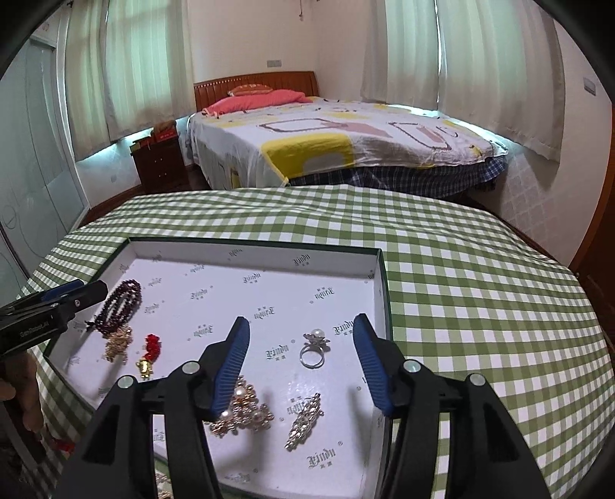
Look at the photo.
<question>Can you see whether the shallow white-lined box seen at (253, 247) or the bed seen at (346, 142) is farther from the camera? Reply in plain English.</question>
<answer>Comparing the bed seen at (346, 142) and the shallow white-lined box seen at (253, 247), the more distant object is the bed.</answer>
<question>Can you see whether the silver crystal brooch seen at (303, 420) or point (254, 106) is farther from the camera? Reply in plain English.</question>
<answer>Comparing point (254, 106) and the silver crystal brooch seen at (303, 420), the more distant object is point (254, 106).</answer>
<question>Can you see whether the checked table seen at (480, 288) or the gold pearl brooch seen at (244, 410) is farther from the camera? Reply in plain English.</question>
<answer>Comparing the gold pearl brooch seen at (244, 410) and the checked table seen at (480, 288), the more distant object is the checked table.</answer>
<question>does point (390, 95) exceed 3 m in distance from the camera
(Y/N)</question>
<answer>N</answer>
